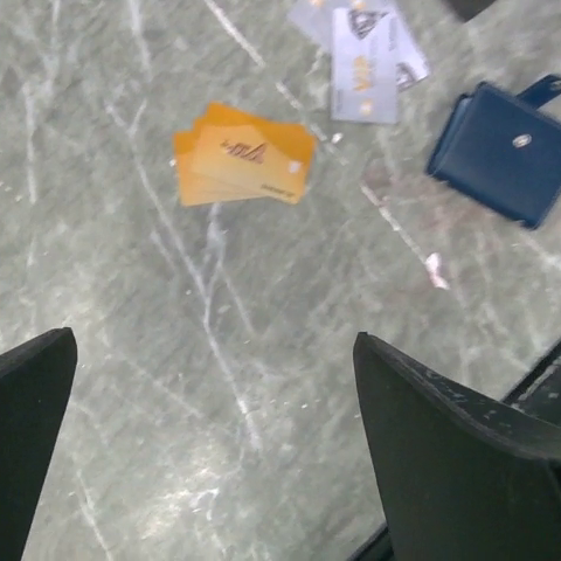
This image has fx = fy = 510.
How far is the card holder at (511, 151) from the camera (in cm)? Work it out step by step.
Physical size ≈ 11.2 cm
Edge pixels: (480, 201), (549, 75)
Size in pixels = √((549 - 480)² + (201 - 75)²) = 144 px
Depth = focal length · physical size / size in pixels = 510 · 11.2 / 144 = 39.7 cm
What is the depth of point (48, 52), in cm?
35.5
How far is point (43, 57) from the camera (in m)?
0.35
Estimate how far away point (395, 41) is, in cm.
39.3
